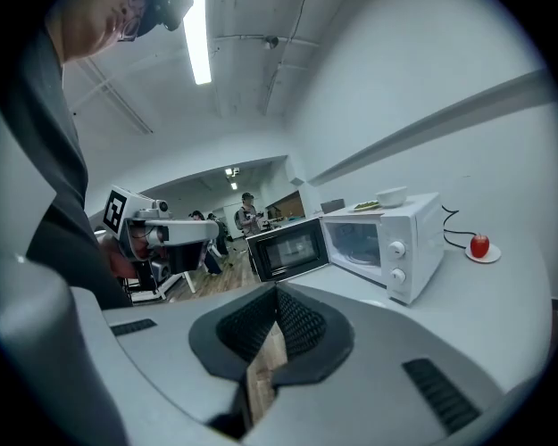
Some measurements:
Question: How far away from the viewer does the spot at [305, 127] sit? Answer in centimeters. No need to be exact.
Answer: 200 centimeters from the camera.

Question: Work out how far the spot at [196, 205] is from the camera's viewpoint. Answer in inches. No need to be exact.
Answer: It's 185 inches away.

